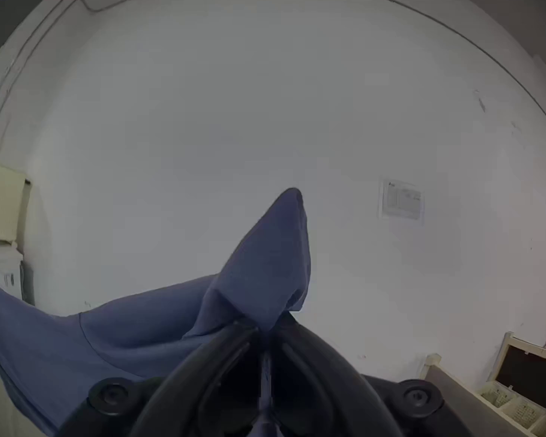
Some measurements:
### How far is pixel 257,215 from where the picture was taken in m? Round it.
0.74 metres

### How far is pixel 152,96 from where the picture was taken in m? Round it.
0.80 metres

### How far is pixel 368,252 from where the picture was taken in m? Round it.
0.72 metres

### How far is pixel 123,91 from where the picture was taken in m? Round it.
0.81 metres

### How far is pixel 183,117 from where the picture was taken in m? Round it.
0.78 metres

